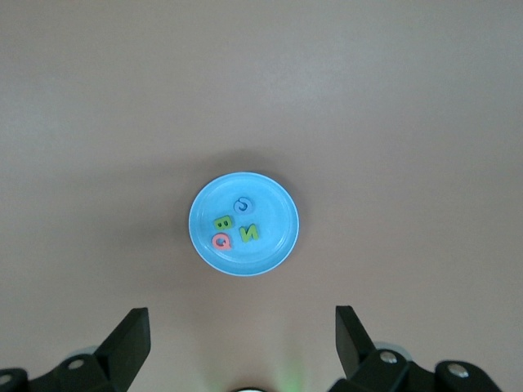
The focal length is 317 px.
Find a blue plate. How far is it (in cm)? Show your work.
Location: (274, 212)
Edges: (189, 224), (299, 224)
Size in the image = 299 - 189 = 110 px
Real size ~ 19.8 cm
Depth = focal length * real size / size in the image = 317 * 19.8 / 110 = 57.1 cm
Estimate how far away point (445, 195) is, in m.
0.585
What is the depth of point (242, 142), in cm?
55.6
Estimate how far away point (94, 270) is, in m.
0.612
